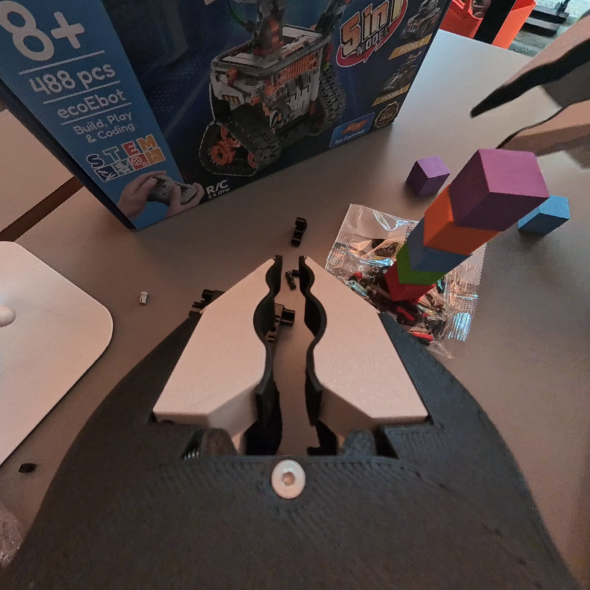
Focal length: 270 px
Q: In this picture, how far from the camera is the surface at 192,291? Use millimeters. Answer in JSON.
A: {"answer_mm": 237}
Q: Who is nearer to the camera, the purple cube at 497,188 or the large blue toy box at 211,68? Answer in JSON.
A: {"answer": "purple cube"}
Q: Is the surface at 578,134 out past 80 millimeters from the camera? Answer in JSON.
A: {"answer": true}
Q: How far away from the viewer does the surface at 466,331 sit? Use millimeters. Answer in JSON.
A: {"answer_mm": 225}
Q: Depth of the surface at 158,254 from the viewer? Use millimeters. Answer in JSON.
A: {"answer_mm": 250}
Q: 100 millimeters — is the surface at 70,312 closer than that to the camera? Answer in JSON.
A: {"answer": false}
